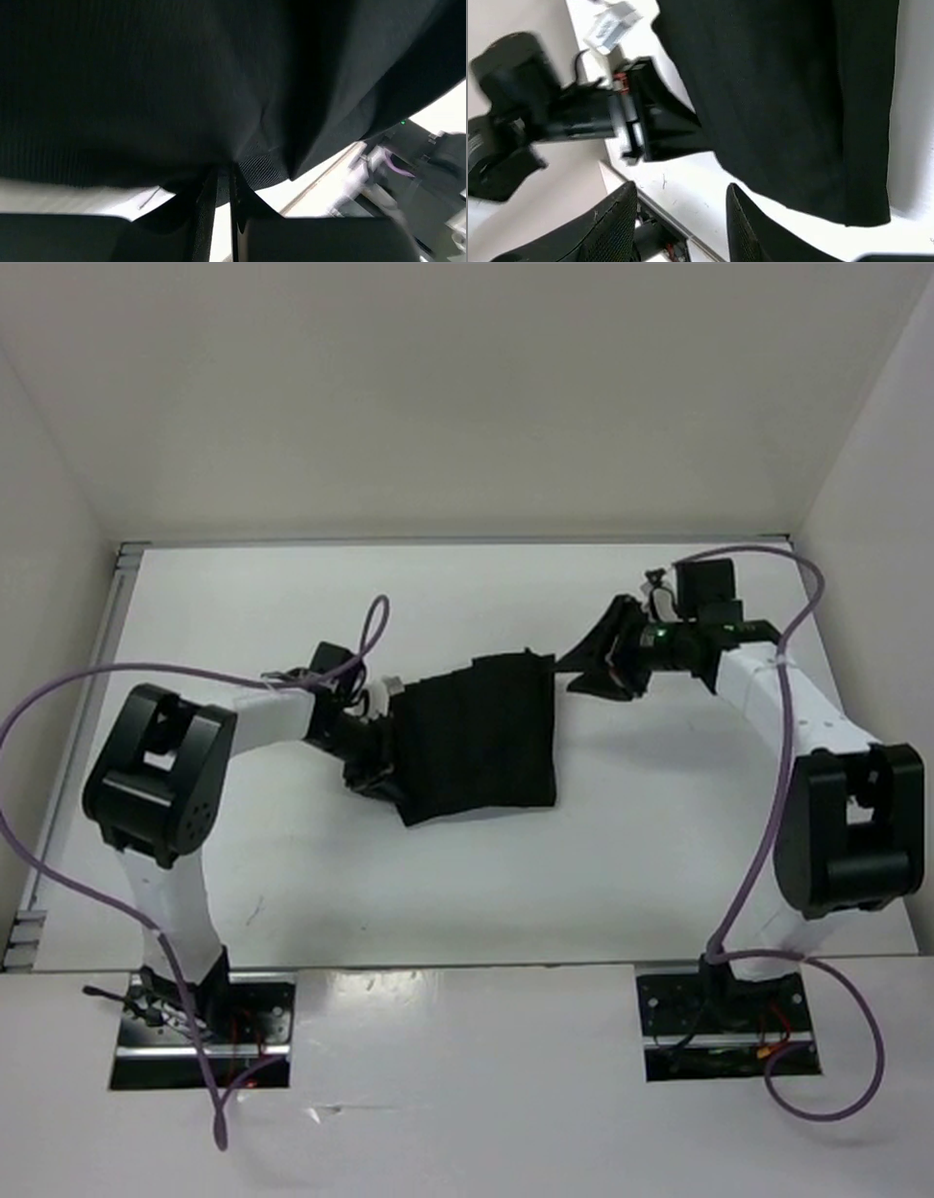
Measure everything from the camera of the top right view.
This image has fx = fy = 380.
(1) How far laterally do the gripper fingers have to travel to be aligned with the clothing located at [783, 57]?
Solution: right: 6.2 centimeters
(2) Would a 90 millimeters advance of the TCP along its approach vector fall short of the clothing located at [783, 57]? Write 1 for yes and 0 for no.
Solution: 1
